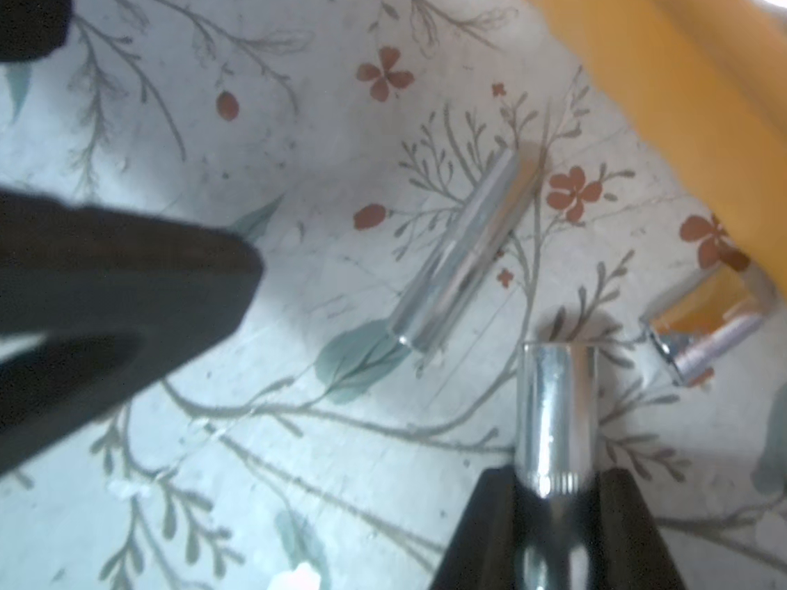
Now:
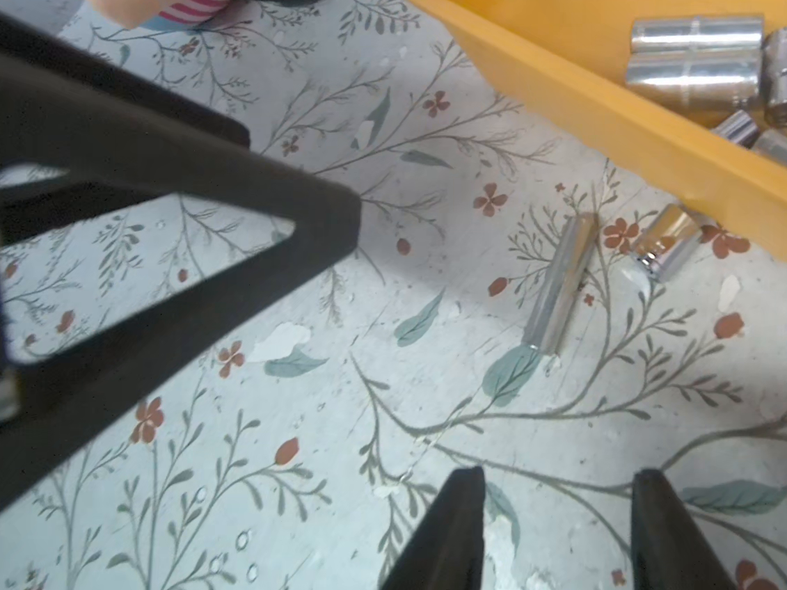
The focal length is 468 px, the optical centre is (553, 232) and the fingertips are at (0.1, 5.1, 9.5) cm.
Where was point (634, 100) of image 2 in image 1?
out of view
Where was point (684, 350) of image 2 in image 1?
[624, 389]
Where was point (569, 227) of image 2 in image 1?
[501, 159]
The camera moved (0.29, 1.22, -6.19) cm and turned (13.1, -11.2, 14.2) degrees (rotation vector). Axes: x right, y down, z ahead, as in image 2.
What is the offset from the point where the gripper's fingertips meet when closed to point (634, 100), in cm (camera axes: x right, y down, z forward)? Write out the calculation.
Match in image 1: out of view, so can't triangulate
Estimated depth ≈ 11.2 cm
Right of the camera ≈ 1.9 cm
Down from the camera ≈ -2.9 cm
From the fingertips = (right, down, depth) - fingertips = (1.9, -2.9, 11.2) - (0.1, 5.1, 9.5) = (1.8, -8.0, 1.7) cm
Is that point where the fingertips would close? no
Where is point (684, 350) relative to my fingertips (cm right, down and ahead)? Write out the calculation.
Match in image 1: (624, 389)
Lens distortion: small
Without the rotation = (624, 389) rotated by (-13.1, 11.2, -14.2) degrees = (794, 495)
Parallax in y = 495 - 350 = 145 px
Pixels from centre = 495 - 232 = 263 px
Depth = (focal length * move down - pixels from centre * move ahead) / parallax = (468 * 1.22 - 263 * (-6.19)) / 145 = (570.96 - (-1627.97)) / 145 = 2198.93 / 145 = 15.2 cm
Right of the camera ≈ 4.3 cm
Down from the camera ≈ 3.6 cm
From the fingertips = (right, down, depth) - fingertips = (4.3, 3.6, 15.2) - (0.1, 5.1, 9.5) = (4.2, -1.5, 5.7) cm
Is that point where the fingertips would close? no
